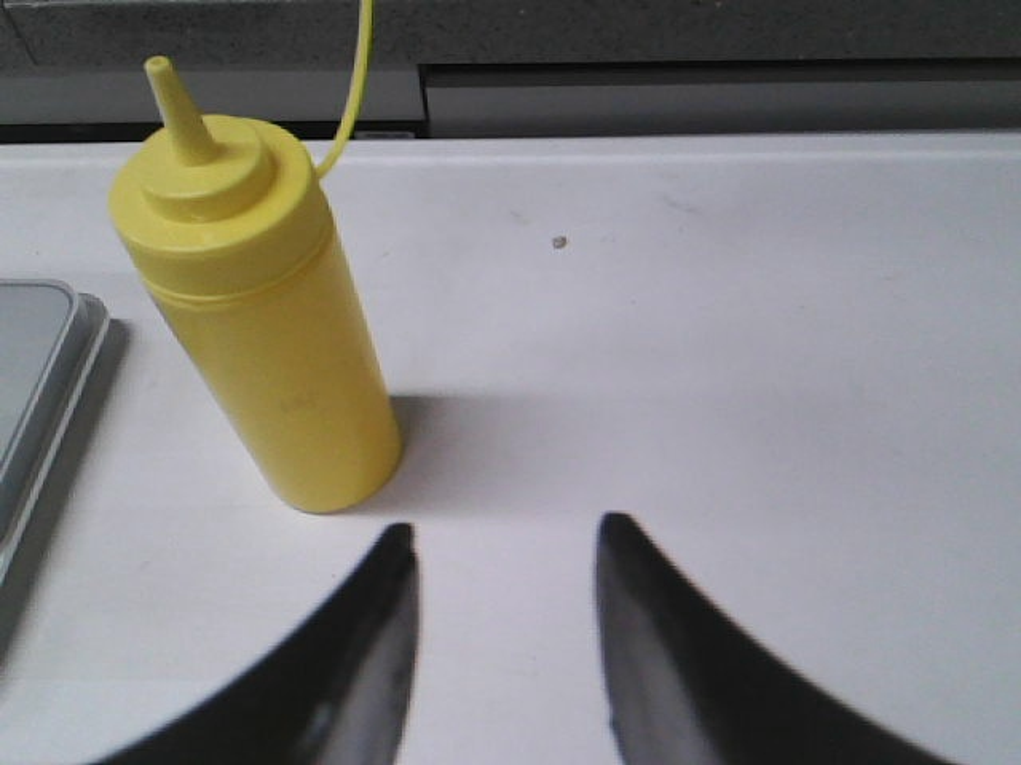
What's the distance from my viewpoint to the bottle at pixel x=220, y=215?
It's 0.219 meters away.
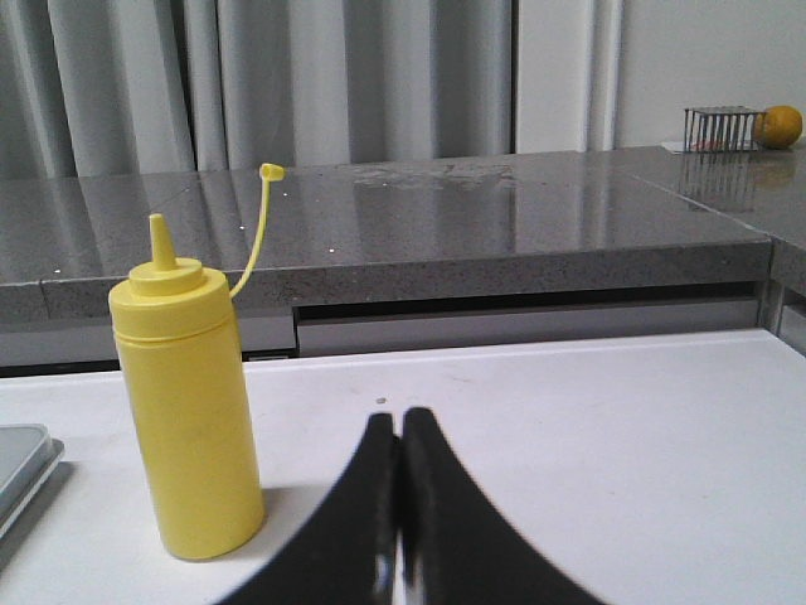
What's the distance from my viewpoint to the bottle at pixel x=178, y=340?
It's 0.319 meters away.
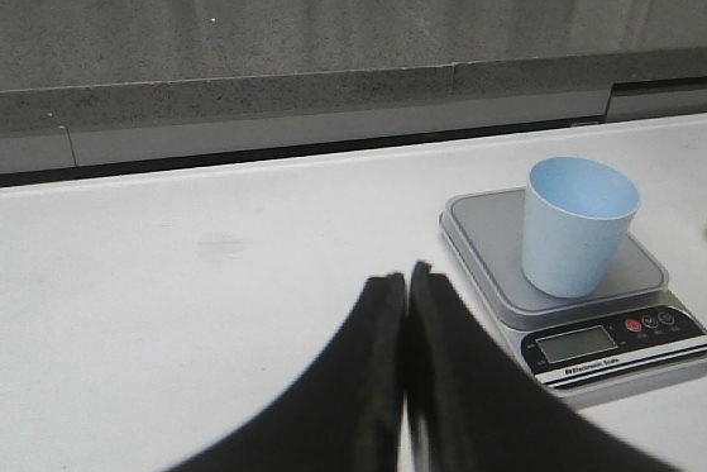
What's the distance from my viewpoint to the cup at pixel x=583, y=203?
It's 0.464 meters away.
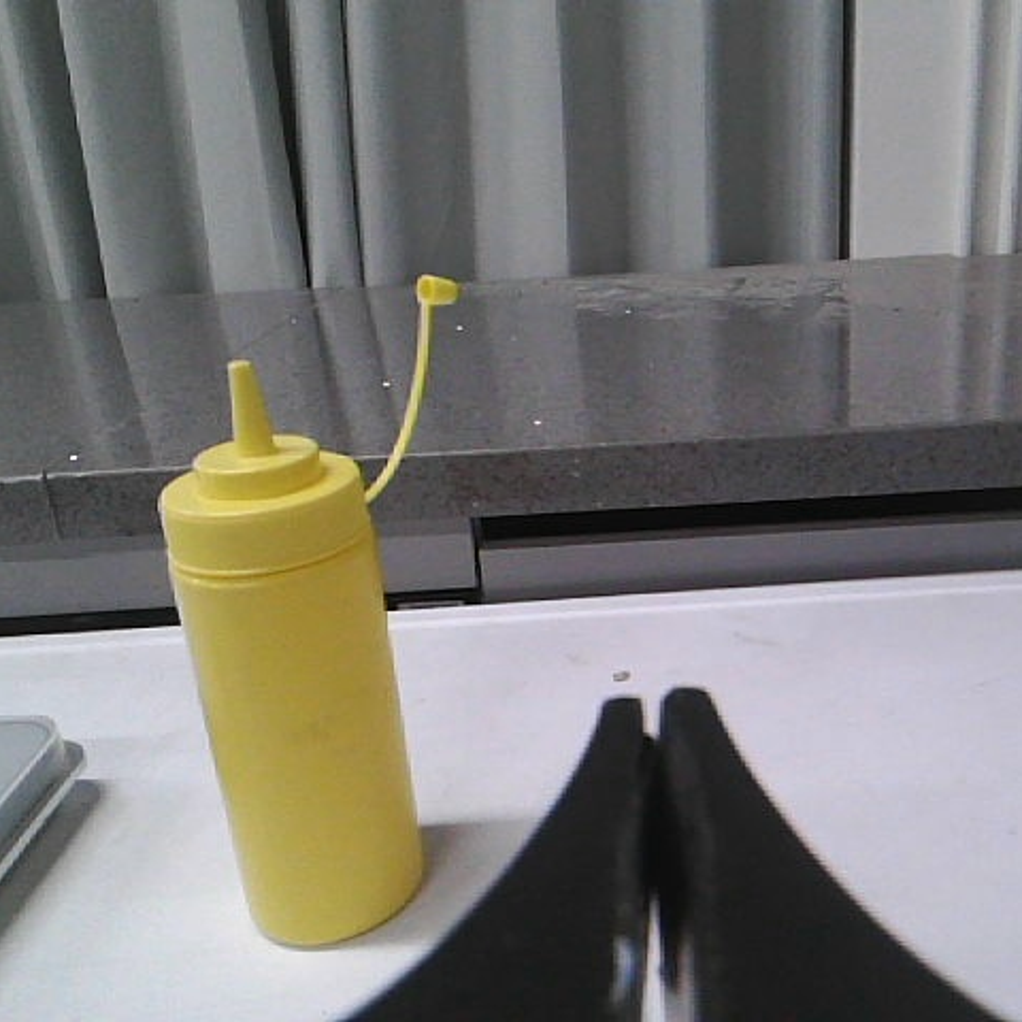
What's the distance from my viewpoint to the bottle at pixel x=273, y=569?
It's 0.317 meters away.
